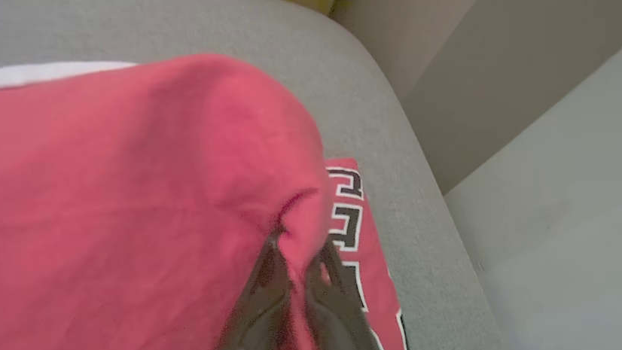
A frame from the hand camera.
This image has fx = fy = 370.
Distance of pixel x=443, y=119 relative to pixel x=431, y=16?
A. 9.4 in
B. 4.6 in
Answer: B
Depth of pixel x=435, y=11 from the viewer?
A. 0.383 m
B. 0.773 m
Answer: A
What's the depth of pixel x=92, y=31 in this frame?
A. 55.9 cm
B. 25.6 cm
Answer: B
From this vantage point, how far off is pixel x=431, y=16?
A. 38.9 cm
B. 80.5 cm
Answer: A
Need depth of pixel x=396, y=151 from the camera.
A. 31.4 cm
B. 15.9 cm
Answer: A
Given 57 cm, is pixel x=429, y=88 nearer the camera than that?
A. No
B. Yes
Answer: B
